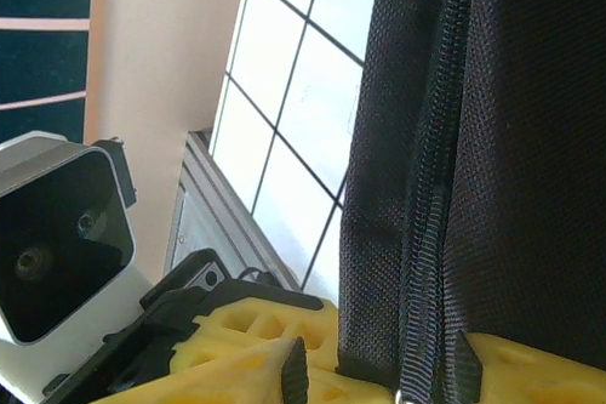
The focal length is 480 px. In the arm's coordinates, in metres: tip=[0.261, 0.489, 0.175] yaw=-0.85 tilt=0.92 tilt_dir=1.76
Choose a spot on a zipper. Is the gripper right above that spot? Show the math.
Zipper: pixel (422, 314)
Where the gripper would land: (443, 335)
Gap right in the image ≈ -0.005 m
Gap up in the image ≈ 0.003 m
Image right, in the arm's axes = (cos(yaw), sin(yaw)) = (cos(-0.85), sin(-0.85)) = (0.660, -0.751)
Image up, in the arm's axes = (-sin(yaw), cos(yaw)) = (0.751, 0.660)
Move = gap right · image right + gap up · image up = -0.005 · (0.660, -0.751) + 0.003 · (0.751, 0.660) = (-0.001, 0.006) m
Goal = tip + move = (0.261, 0.489) + (-0.001, 0.006) = (0.260, 0.495) m
Distance to move = √((-0.001)² + 0.006²) = 0.006 m
Lined up (within 0.02 m)? 0.006 < 0.02, so yes
